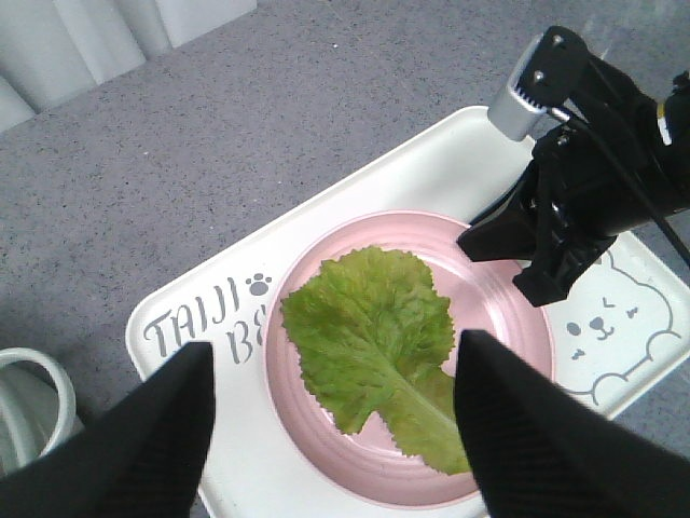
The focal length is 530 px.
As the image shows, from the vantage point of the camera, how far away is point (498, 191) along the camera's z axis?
1.505 feet

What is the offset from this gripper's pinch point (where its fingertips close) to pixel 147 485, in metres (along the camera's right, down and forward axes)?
(-0.027, 0.006, -0.042)

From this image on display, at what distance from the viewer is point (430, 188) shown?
18.22 inches

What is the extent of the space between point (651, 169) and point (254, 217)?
0.300m

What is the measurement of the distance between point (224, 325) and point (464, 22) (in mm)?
392

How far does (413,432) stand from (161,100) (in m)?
0.385

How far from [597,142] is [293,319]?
0.768ft

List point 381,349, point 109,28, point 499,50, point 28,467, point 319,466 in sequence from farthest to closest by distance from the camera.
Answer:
point 499,50
point 109,28
point 381,349
point 319,466
point 28,467

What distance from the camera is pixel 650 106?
0.269m

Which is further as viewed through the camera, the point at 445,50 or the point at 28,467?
the point at 445,50

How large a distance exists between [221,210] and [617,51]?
0.415m

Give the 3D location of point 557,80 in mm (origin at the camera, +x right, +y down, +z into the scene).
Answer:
(110, -77, 264)

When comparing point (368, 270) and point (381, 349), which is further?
point (368, 270)

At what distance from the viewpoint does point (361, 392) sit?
38.0cm

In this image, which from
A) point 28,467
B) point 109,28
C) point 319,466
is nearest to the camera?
point 28,467

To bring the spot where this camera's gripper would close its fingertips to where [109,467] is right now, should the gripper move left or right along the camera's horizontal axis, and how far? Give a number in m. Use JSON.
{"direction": "left", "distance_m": 0.029}

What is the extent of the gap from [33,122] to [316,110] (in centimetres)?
27.5

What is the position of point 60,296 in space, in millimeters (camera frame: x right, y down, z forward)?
(-222, 48, 439)

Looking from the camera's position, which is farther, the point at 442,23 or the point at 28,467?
the point at 442,23

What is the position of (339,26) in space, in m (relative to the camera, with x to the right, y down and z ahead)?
(0.006, -0.222, 0.564)

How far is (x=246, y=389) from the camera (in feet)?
1.316

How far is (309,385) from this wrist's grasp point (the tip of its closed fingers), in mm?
284

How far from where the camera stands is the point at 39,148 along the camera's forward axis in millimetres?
508

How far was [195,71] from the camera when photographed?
0.543 metres

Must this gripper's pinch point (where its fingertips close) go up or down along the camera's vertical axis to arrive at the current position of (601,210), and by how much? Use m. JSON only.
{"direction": "up", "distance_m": 0.044}

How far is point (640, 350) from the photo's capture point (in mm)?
396

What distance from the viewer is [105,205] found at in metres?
0.476
